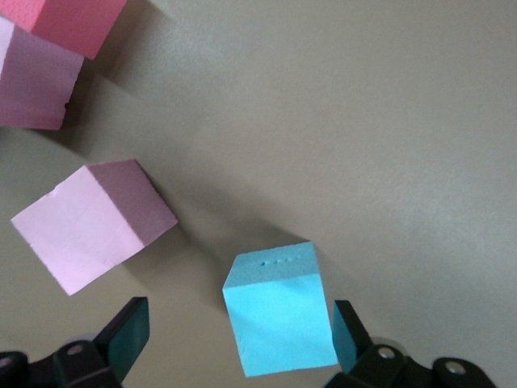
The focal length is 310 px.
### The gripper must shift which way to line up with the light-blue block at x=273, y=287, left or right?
Right for the light-blue block at x=273, y=287.

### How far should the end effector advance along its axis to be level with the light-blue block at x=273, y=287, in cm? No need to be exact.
Approximately 2 centimetres.

